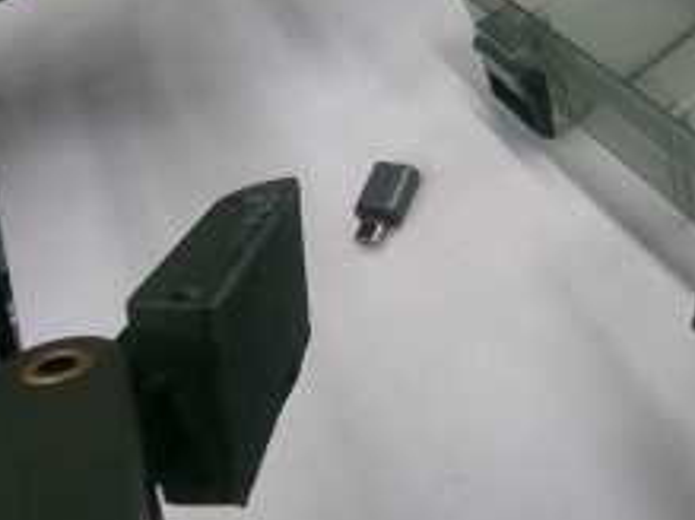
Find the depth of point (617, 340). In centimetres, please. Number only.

16

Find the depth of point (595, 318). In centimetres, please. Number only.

16

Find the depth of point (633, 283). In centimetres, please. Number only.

16

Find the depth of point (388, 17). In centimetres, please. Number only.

26

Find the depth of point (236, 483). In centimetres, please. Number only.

8

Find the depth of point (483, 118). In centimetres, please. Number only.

21

